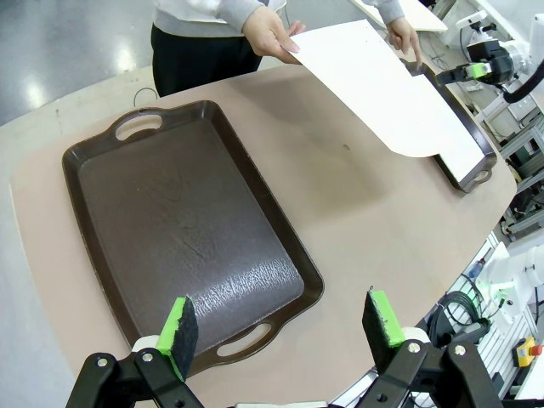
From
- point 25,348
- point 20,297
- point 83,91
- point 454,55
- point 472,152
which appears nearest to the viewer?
point 472,152

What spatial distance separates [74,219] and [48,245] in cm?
5.9

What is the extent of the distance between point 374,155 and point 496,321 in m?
0.653

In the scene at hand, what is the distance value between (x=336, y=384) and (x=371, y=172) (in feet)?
1.317

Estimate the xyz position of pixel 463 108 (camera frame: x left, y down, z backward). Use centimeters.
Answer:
(-57.8, -30.2, -76.6)

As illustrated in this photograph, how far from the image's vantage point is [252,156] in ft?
1.742

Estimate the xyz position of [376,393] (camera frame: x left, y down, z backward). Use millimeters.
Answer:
(-29, 51, -70)

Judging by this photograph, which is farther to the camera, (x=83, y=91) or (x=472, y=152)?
(x=83, y=91)

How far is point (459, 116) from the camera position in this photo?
2.538 ft

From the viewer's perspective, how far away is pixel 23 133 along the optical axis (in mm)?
1237

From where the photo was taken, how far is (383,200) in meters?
0.575

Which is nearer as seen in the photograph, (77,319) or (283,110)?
(77,319)

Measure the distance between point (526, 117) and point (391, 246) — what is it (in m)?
2.919

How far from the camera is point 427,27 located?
1159mm

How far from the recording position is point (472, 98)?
2.411m

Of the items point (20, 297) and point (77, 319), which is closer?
point (77, 319)

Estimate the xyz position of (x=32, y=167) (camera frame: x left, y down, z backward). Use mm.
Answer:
(413, -72, -413)

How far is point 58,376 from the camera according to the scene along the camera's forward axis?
0.923 metres

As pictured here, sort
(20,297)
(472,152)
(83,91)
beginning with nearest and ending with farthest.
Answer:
1. (472,152)
2. (20,297)
3. (83,91)

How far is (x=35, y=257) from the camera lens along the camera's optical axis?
14.47 inches

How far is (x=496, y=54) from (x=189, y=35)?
635 millimetres

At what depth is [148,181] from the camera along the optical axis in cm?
45.8

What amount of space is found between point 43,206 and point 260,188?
36.2 cm
